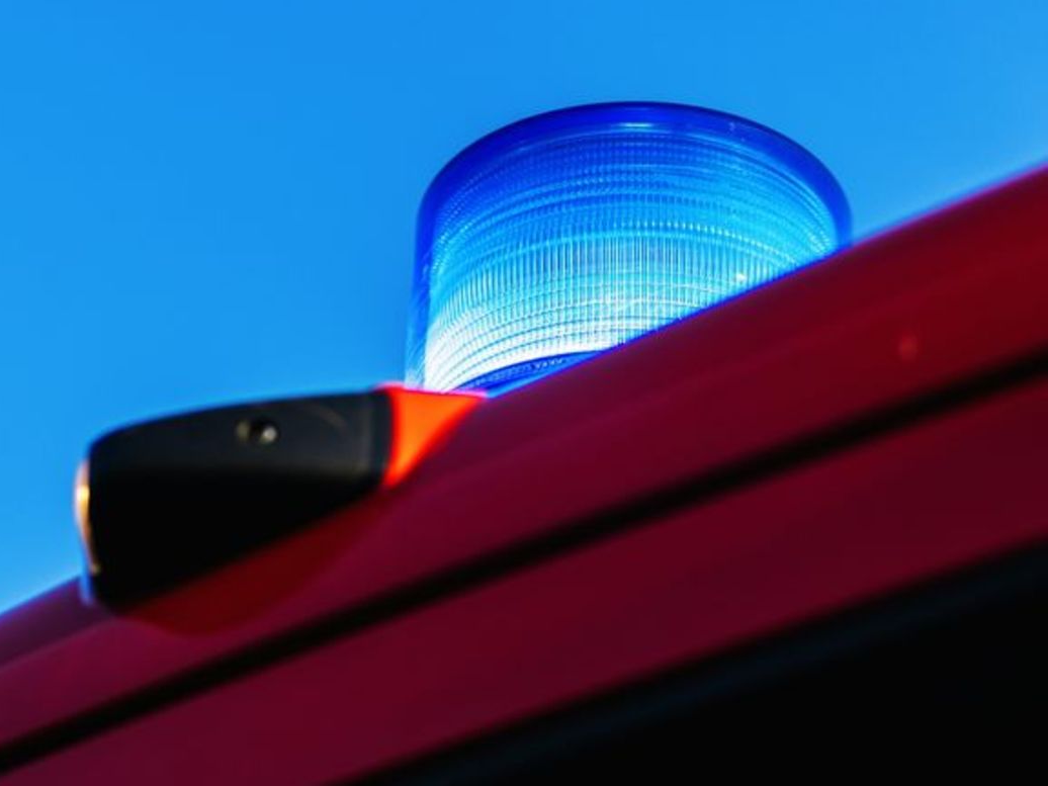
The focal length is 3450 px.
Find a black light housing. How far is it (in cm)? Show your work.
Position in the image: (241, 478)
Edge pixels: (81, 534), (477, 397)
Apparent size = √((477 - 81)² + (534 - 397)²) = 419 px
True size ≈ 11.9 cm
Distance from the camera = focal length · true size / apparent size = 3450 · 11.9 / 419 = 98.0 cm
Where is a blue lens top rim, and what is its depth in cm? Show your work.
Position in the image: (639, 118)
Edge pixels: (461, 151), (835, 177)
Apparent size = √((835 - 461)² + (177 - 151)²) = 375 px
True size ≈ 13.7 cm
Distance from the camera = focal length · true size / apparent size = 3450 · 13.7 / 375 = 126.0 cm
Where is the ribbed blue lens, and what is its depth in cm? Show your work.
Position in the image: (604, 235)
Edge pixels: (416, 296), (822, 165)
Apparent size = √((822 - 416)² + (296 - 165)²) = 427 px
True size ≈ 15.4 cm
Distance from the camera = focal length · true size / apparent size = 3450 · 15.4 / 427 = 124.4 cm
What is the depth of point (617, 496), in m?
0.902
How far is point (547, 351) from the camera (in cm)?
119.6
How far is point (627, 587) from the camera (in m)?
0.891
